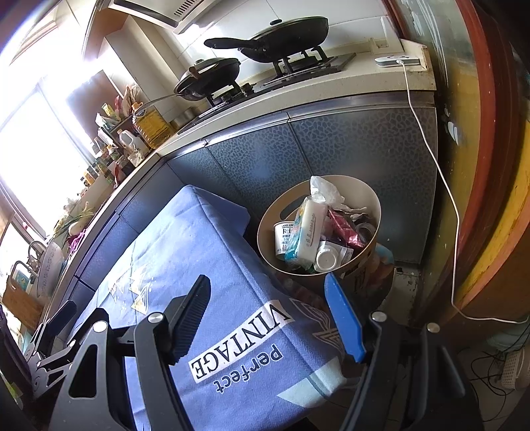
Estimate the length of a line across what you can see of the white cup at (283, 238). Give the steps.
Actual size ~ 6.9 cm
Edge pixels: (283, 221), (283, 260)
Size in the image = 260 - 221 = 39 px
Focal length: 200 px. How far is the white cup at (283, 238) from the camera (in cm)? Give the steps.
Depth = focal length * actual size / size in the image = 200 * 6.9 / 39 = 35.4 cm
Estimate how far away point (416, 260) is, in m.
0.619
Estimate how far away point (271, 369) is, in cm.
18.1
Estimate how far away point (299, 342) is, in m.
0.187
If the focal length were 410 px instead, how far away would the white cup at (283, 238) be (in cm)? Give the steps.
Depth = focal length * actual size / size in the image = 410 * 6.9 / 39 = 72.5 cm
